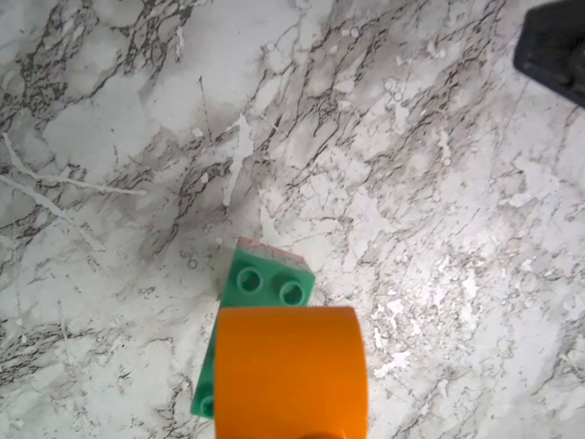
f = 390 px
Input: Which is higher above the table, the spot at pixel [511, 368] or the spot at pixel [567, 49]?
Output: spot at pixel [567, 49]
